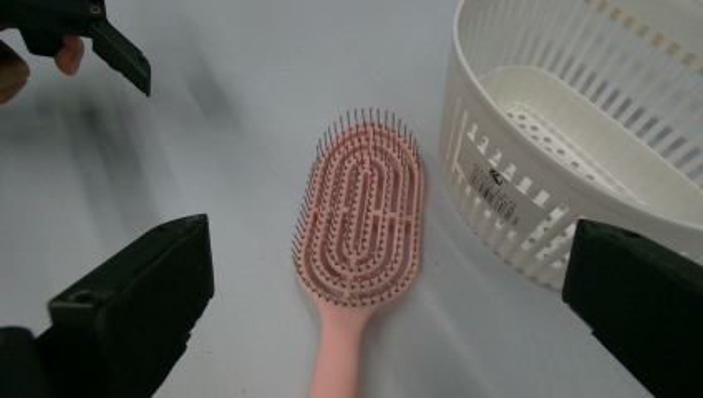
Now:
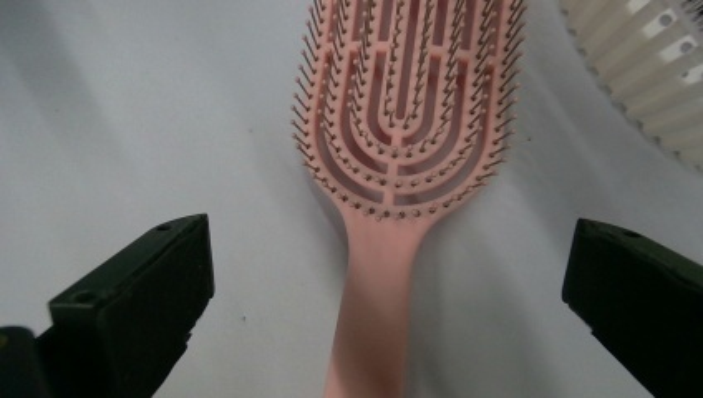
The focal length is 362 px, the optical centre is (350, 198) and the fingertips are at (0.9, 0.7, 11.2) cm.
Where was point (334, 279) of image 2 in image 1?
[311, 358]
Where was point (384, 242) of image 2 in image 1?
[344, 321]
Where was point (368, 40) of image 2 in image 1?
[338, 206]
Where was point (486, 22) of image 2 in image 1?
[405, 197]
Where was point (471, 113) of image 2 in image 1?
[398, 246]
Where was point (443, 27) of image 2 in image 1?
[380, 200]
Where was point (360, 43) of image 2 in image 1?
[332, 208]
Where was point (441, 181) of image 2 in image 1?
[380, 285]
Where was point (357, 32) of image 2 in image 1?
[331, 202]
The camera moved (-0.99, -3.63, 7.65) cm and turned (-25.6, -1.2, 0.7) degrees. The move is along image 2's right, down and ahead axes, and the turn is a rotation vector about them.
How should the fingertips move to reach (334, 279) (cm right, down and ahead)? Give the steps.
In image 1: (311, 358)
Lens distortion: small
Without the rotation = (311, 358) rotated by (25.6, 1.2, -0.7) degrees = (323, 187)
Shift in y = 187 - 279 = -92 px
Pixels from centre = 187 - 198 = -11 px
Depth = (focal length · move down - pixels from centre · move ahead) / shift = (362 · (-3.63) - (-11) · 7.65) / (-92) = (-1314.06 - (-84.15)) / (-92) = -1229.91 / (-92) = 13.4 cm
Right of the camera = (x - centre x) · depth / focal length = (334 - 350) · 13.4 / 362 = -0.6 cm
Down from the camera = (y - centre y) · depth / focal length = (279 - 198) · 13.4 / 362 = 3.0 cm
From the fingertips = (right, down, depth) - fingertips = (-0.6, 3.0, 13.4) - (0.9, 0.7, 11.2) = (-1.5, 2.3, 2.2) cm
Would the fingertips close on that exact spot? no
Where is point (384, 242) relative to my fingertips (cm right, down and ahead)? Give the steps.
In image 1: (344, 321)
Lens distortion: small
Without the rotation = (344, 321) rotated by (25.6, 1.2, -0.7) degrees = (352, 155)
Shift in y = 155 - 242 = -87 px
Pixels from centre = 155 - 198 = -43 px
Depth = (focal length · move down - pixels from centre · move ahead) / shift = (362 · (-3.63) - (-43) · 7.65) / (-87) = (-1314.06 - (-328.95)) / (-87) = -985.11 / (-87) = 11.3 cm
Right of the camera = (x - centre x) · depth / focal length = (384 - 350) · 11.3 / 362 = 1.1 cm
Down from the camera = (y - centre y) · depth / focal length = (242 - 198) · 11.3 / 362 = 1.4 cm
From the fingertips = (right, down, depth) - fingertips = (1.1, 1.4, 11.3) - (0.9, 0.7, 11.2) = (0.2, 0.7, 0.1) cm
Would the fingertips close on that exact spot? yes
